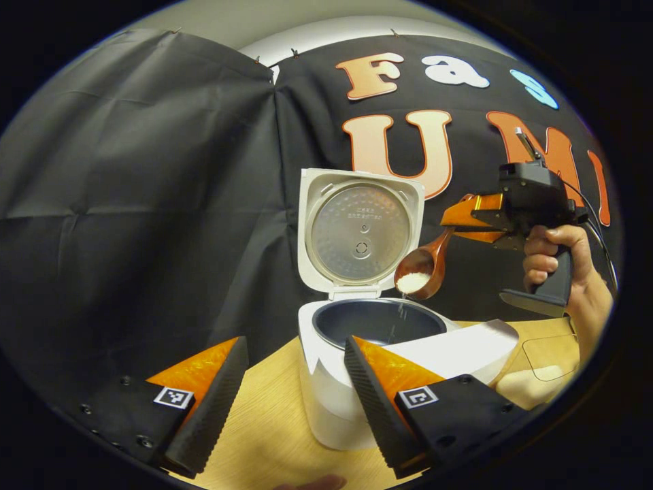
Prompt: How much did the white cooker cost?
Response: The photo can't show what the cooker cost.

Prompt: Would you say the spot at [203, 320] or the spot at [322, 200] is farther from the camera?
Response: The spot at [203, 320]

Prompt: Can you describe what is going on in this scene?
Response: A person's hand holds a gripper device that is tipping white grains from a wooden scoop into an open white cooker on a light wooden table. Another gripper's orange and black jaws show at the bottom of the view. Behind them hangs a dark cloth with large colourful letters on it.

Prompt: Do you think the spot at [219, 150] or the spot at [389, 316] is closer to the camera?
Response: The spot at [389, 316]

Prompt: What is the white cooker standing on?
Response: A light wooden table

